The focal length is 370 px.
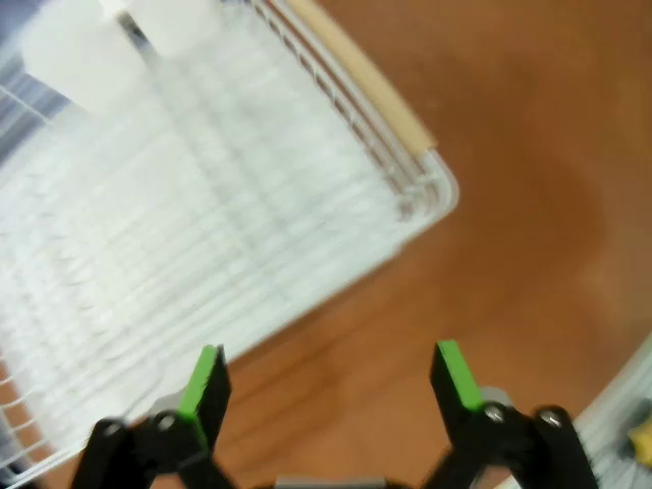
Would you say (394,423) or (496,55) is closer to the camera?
(394,423)

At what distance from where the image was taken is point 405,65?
330 millimetres

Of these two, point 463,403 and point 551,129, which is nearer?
point 463,403

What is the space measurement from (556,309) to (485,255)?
101mm

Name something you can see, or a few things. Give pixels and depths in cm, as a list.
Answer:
- white dish rack (233,245): 30.6 cm

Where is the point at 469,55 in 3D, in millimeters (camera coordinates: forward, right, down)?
(334, 153, -207)

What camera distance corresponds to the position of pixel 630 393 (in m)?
0.406

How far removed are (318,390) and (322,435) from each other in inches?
1.69

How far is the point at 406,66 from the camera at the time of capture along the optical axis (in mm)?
330

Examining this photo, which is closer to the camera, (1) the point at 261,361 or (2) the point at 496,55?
(1) the point at 261,361

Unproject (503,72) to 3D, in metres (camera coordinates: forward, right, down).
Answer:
(0.334, 0.193, -0.191)

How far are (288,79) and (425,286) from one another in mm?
227

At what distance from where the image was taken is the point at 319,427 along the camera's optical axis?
0.296m

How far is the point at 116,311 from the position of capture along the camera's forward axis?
0.298m

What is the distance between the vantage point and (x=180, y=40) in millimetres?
260

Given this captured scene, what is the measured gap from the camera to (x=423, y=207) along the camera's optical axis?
1.040ft

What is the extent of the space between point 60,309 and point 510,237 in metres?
0.441

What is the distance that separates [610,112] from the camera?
0.337 metres
